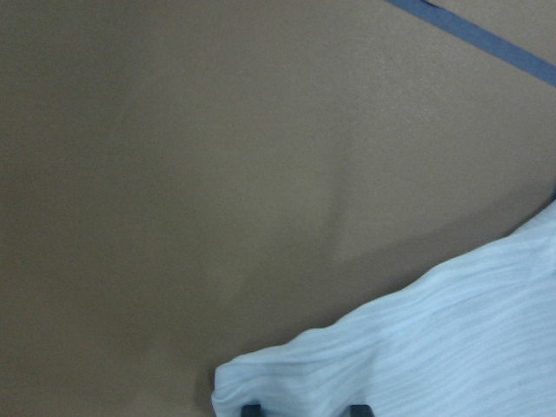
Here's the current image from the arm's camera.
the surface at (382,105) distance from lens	18 centimeters
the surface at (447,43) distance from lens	18 centimeters
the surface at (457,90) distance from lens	18 centimeters
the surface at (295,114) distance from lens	17 centimeters
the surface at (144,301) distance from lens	15 centimeters
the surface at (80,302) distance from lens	15 centimeters
